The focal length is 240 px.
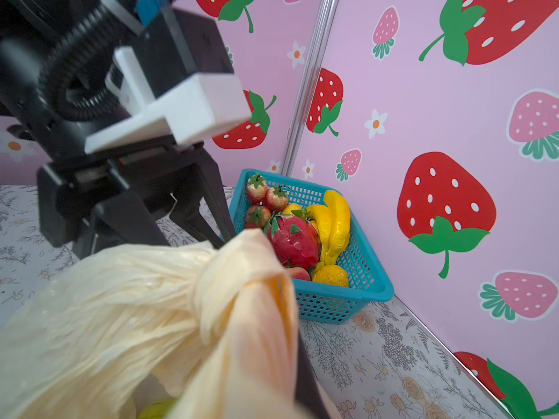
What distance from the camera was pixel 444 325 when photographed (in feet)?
1.444

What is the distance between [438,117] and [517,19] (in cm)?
15.6

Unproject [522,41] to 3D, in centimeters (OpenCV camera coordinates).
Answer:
(36.9, -23.9, 34.0)

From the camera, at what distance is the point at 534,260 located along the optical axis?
338 mm

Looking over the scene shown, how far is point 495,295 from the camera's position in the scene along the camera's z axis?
378 millimetres

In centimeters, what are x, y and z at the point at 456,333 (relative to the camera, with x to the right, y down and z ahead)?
(32.3, 21.2, 42.5)

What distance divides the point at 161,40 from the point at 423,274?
21.37 inches

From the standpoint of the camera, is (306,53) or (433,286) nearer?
(433,286)

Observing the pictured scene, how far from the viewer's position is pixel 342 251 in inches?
17.98

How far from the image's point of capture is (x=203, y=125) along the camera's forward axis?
9.9cm

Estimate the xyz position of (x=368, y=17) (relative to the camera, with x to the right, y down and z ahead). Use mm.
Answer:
(220, -443, 563)

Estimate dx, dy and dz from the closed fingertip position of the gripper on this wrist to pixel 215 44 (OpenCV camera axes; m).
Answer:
(-0.030, -0.117, 0.008)

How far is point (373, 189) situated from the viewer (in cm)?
56.9

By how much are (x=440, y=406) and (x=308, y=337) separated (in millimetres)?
198

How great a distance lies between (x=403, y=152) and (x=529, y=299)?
12.22 inches

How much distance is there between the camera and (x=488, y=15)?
37.2 centimetres

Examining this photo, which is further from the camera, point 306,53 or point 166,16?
point 306,53

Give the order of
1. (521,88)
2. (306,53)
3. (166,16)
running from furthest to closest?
(306,53) → (521,88) → (166,16)

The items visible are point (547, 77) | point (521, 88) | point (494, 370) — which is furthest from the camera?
point (494, 370)

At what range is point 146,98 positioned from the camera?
10.6cm

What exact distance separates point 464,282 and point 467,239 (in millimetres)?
73

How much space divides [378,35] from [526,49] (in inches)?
11.63

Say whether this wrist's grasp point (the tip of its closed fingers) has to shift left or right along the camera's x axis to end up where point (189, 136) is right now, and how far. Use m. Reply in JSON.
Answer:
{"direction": "left", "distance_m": 0.041}

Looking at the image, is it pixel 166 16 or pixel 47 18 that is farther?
pixel 47 18

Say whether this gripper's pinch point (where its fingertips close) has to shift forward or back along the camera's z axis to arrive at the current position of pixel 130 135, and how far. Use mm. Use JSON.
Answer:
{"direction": "forward", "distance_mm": 27}

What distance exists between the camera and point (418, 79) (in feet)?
1.546

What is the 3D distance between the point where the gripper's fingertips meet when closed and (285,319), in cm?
3.3
